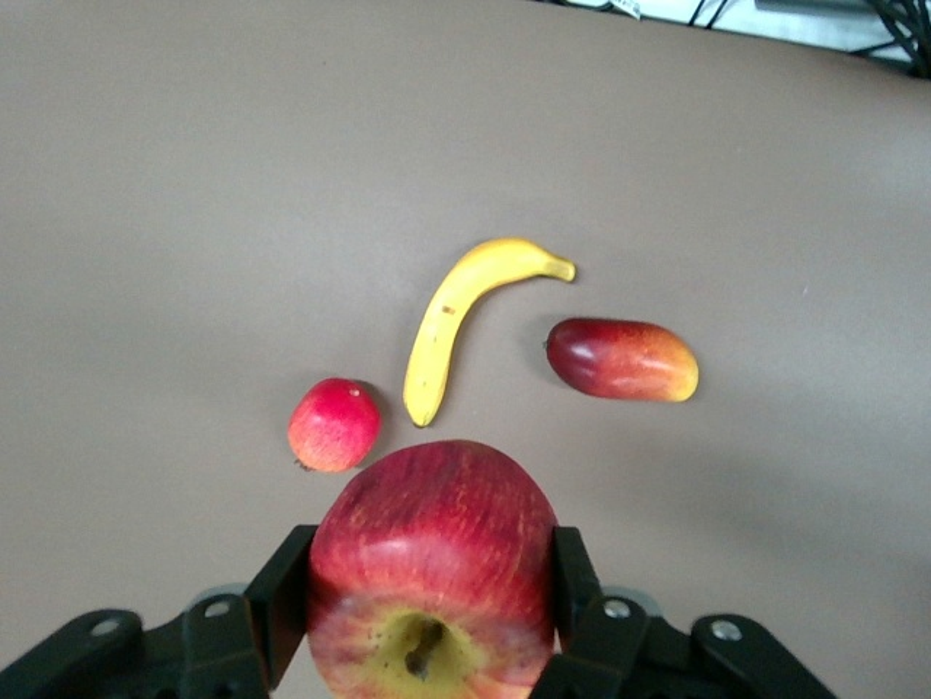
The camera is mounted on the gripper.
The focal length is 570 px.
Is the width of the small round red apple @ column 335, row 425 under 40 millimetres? No.
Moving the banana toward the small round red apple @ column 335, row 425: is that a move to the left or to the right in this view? Left.
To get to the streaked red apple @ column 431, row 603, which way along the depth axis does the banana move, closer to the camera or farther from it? Closer.
